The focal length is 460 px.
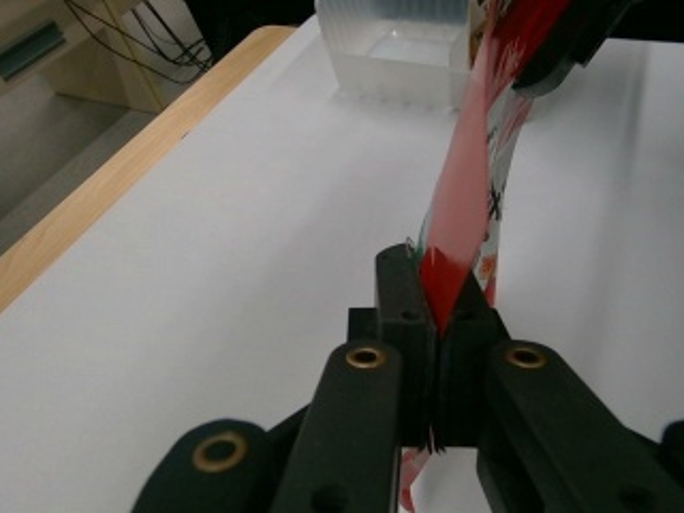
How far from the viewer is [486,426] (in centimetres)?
7.6

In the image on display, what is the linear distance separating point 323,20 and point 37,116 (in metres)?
1.756

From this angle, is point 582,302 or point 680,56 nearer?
point 582,302

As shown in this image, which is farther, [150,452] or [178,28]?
[178,28]

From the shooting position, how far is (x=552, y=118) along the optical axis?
411mm

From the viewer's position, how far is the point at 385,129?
442 millimetres

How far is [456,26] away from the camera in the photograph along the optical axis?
0.519 meters

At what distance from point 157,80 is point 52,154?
433 mm

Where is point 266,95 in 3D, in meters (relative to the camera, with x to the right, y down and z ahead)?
(-0.083, -0.177, 0.512)

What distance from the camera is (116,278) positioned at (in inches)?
14.95

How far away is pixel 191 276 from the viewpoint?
0.368 metres

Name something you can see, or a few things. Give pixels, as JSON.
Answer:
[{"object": "red film", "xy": [464, 182]}, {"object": "tray", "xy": [400, 54]}]

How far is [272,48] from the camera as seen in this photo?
2.026ft

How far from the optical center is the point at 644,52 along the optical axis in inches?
17.68

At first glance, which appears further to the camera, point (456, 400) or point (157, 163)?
point (157, 163)

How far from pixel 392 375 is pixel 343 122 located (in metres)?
0.417

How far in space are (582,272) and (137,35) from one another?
5.483 ft

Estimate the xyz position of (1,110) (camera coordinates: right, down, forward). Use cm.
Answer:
(-131.2, -56.6, 184.1)
